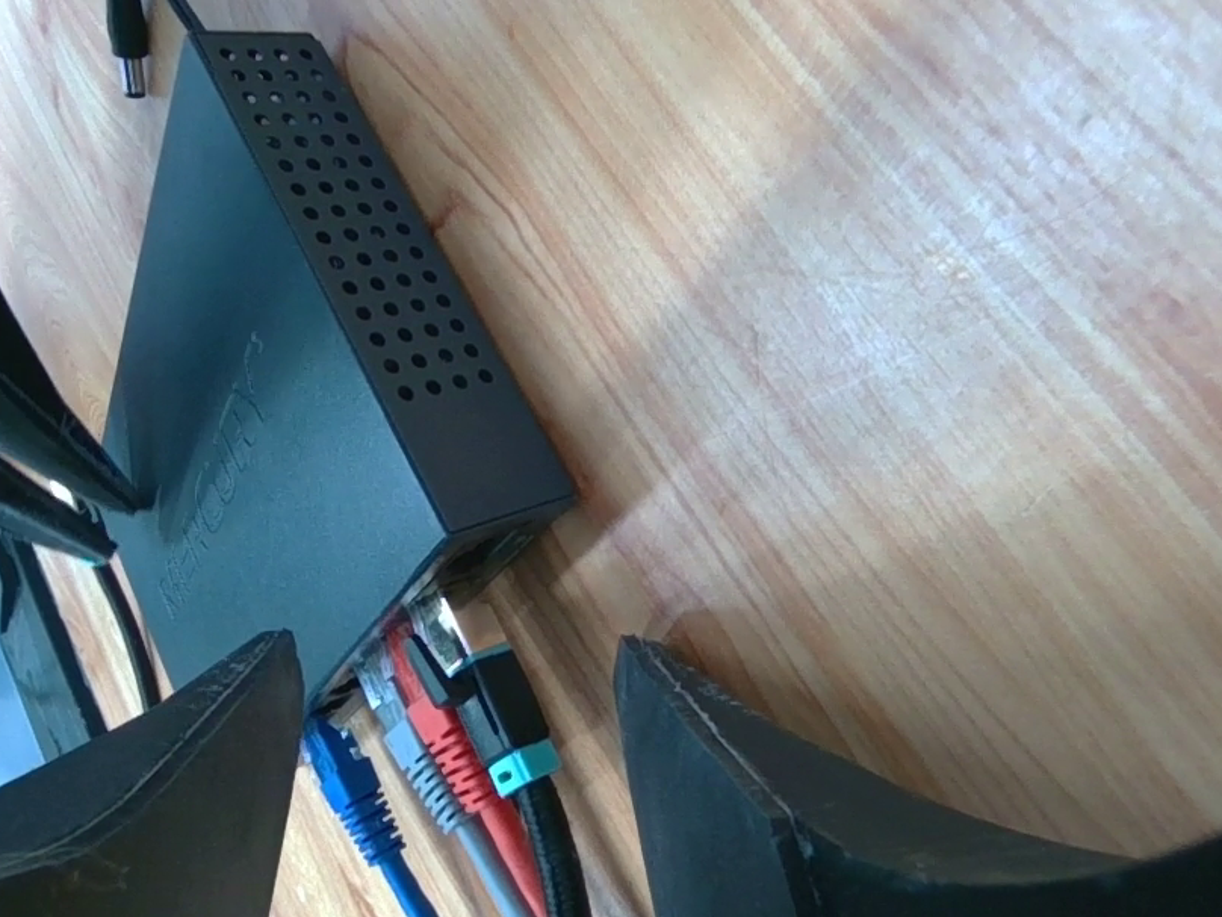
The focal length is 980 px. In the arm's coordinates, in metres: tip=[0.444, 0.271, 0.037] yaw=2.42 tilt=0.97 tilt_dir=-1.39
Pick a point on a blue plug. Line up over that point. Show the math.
Blue plug: at (348, 786)
Going straight down, the gripper lands at: (514, 636)
Offset right in the image: about -0.053 m
Offset up in the image: about -0.055 m
Image right, in the arm's axes = (cos(yaw), sin(yaw)) = (cos(2.42), sin(2.42)) = (-0.751, 0.661)
Image up, in the arm's axes = (-sin(yaw), cos(yaw)) = (-0.661, -0.751)
Move = offset right * image right + offset up * image up = -0.053 * (-0.751, 0.661) + (-0.055) * (-0.661, -0.751) = (0.076, 0.006) m
Goal = tip + move = (0.444, 0.271) + (0.076, 0.006) = (0.520, 0.277) m
Length of the move = sqrt(0.076^2 + 0.006^2) = 0.076 m
Lined up already (within 0.02 m)? 0.076 >= 0.02, so no
